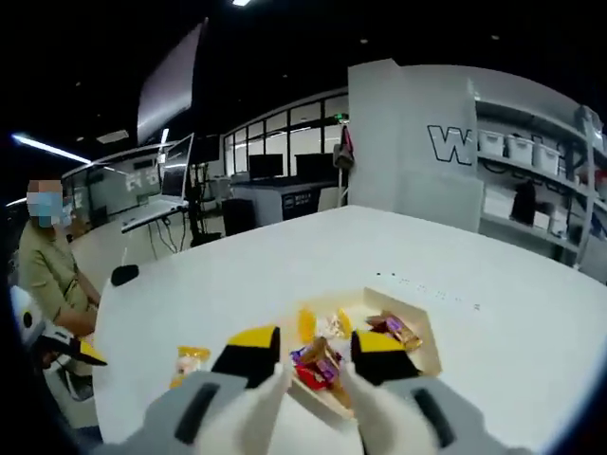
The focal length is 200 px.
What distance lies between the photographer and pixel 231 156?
5225 millimetres

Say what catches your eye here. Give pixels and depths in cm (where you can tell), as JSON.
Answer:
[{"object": "person", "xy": [46, 261]}, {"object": "container", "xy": [424, 341], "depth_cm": 21.0}, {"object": "yellow packet", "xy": [190, 361], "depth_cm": 17.9}]

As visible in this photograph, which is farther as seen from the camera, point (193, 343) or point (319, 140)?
point (319, 140)

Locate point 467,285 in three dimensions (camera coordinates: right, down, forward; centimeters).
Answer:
(34.7, 10.5, 34.3)

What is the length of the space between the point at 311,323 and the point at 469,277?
15.95 inches

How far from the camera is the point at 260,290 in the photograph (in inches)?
14.38

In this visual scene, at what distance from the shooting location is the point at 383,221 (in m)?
0.815

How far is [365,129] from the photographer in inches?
87.05

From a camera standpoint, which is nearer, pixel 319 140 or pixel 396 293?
pixel 396 293

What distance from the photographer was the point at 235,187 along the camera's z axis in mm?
2602

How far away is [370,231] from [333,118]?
329.4cm

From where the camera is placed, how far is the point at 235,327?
270mm

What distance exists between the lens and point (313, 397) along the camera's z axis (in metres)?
0.145

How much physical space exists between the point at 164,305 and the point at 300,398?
302 mm

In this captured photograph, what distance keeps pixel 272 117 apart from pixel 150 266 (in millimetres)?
4761

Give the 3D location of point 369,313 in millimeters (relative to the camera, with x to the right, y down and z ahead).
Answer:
(89, 117, 292)

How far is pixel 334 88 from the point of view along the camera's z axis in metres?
2.614

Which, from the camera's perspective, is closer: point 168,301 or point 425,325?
point 425,325
